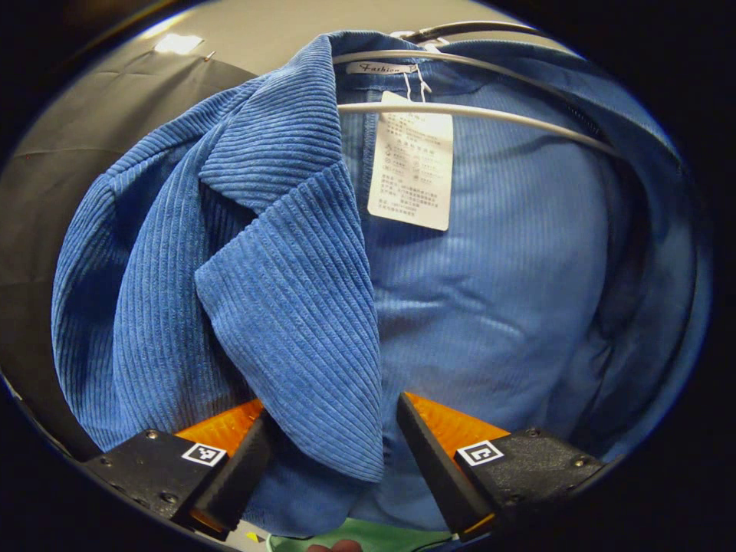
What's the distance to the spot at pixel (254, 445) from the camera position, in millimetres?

71 mm

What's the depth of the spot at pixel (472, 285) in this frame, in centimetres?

13.1 cm

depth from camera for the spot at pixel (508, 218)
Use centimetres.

12.9 cm

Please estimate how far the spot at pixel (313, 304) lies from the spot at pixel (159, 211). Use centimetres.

8.1 cm

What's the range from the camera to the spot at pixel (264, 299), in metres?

0.078 m

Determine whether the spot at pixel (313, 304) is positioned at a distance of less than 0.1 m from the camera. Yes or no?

yes

